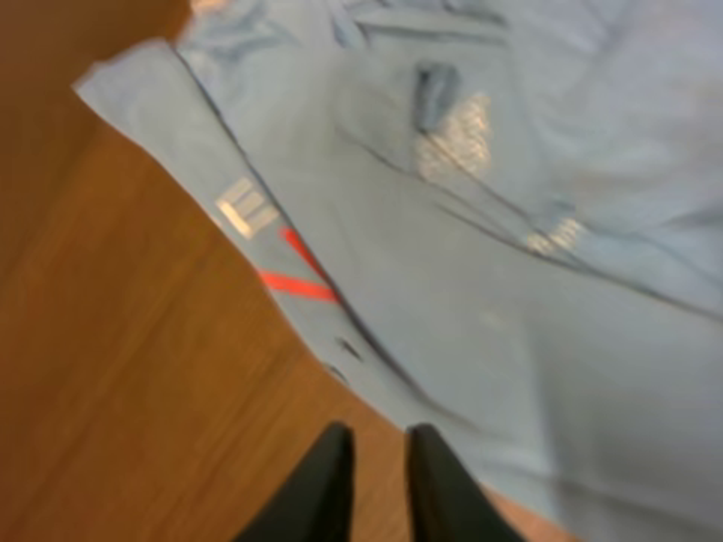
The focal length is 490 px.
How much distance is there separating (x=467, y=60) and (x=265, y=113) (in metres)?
0.12

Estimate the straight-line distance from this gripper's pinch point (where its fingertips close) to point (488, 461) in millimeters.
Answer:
114

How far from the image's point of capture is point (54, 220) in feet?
1.24

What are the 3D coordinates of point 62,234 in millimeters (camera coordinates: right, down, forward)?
(-223, -28, 371)

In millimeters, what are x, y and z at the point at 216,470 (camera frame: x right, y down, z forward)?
(-75, 104, 256)

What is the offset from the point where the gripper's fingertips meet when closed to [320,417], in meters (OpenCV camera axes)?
(-0.022, 0.035, 0.136)

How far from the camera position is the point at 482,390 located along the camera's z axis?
19.7 centimetres

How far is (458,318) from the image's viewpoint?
20.8 cm

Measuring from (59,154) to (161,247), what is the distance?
145 mm

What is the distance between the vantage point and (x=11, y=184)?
1.257 ft

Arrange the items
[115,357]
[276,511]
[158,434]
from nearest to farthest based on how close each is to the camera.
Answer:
[276,511] < [158,434] < [115,357]

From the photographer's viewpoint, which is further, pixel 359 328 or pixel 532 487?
pixel 359 328

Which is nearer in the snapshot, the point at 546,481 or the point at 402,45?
the point at 546,481

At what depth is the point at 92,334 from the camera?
12.94 inches

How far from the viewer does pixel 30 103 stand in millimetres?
367

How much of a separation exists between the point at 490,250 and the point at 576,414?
2.86 inches

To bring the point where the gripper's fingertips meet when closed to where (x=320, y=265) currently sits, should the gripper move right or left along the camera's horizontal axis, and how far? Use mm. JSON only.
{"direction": "left", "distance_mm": 24}

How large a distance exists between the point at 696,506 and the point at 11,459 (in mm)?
407

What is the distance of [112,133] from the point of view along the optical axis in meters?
0.36

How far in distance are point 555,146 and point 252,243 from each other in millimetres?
162

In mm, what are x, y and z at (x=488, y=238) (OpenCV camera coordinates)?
(55, -14, 207)

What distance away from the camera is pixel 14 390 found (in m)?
0.36

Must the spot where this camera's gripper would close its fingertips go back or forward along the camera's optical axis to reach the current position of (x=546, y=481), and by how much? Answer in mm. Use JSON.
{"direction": "forward", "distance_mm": 84}

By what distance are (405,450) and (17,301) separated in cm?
33.7

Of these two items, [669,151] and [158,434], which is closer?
[669,151]

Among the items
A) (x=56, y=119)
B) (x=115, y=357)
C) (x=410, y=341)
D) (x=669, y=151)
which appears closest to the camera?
(x=669, y=151)

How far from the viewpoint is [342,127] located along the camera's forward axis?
0.26m
